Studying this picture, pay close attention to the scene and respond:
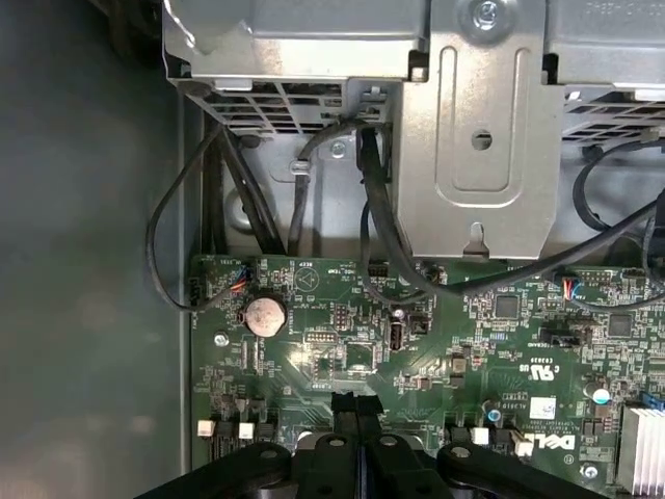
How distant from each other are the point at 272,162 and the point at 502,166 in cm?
13.5

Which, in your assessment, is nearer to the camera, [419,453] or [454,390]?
[419,453]

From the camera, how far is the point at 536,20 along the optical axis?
12.1 cm

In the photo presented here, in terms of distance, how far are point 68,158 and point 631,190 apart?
261 mm

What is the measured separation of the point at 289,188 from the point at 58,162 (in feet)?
0.401

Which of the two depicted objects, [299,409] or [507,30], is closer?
[507,30]

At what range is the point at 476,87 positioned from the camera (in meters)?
0.123

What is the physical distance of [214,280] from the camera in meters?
0.215

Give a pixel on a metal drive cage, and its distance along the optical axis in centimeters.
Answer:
(478, 125), 12.4 centimeters

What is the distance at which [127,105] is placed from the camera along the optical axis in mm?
154

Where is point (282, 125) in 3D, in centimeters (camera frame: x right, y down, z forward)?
(-2.4, -6.1, 19.4)

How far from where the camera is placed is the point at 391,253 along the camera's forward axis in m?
0.143

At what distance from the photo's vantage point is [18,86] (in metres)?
0.105

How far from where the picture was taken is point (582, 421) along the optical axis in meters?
0.215

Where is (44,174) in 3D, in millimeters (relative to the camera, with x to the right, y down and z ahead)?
(-81, -23, 114)

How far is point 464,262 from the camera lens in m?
0.211

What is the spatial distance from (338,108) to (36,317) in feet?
0.403
